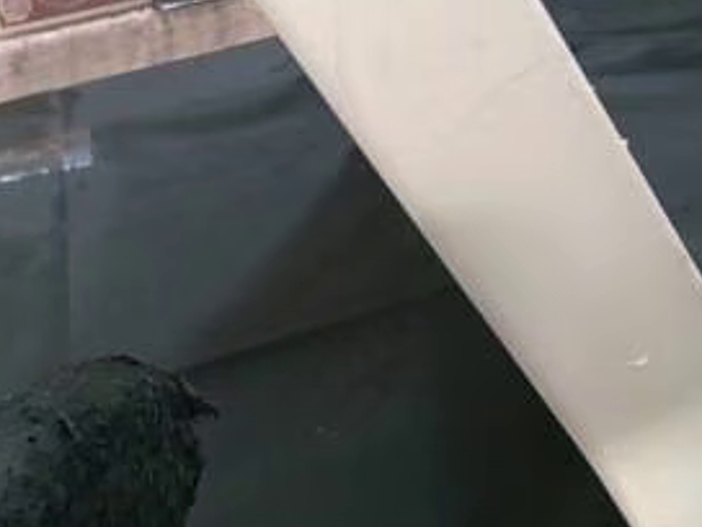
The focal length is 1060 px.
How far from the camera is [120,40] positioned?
1.176 metres

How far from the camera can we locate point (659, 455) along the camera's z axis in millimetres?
187

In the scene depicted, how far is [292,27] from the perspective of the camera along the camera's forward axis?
0.159 m

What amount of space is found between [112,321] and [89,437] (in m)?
0.351

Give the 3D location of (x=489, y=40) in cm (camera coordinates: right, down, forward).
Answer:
(2.1, -3.4, 15.8)

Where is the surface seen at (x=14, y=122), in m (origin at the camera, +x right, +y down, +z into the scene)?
(-0.244, -0.102, 0.785)

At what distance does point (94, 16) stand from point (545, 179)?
110.3cm

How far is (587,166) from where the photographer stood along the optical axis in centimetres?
16.7

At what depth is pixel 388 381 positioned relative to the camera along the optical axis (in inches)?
13.27

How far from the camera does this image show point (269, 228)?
485mm

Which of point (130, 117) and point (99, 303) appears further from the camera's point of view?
point (130, 117)

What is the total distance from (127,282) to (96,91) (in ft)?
1.340

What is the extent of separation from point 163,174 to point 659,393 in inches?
17.46

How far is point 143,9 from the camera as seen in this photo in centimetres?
119.0

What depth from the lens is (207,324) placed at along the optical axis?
1.330 ft

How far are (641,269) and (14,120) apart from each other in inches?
27.01

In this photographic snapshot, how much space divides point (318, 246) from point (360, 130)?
0.946 ft

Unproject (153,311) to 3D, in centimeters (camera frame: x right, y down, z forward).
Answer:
(-7.8, 1.9, 42.6)

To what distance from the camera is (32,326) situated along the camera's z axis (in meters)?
0.438
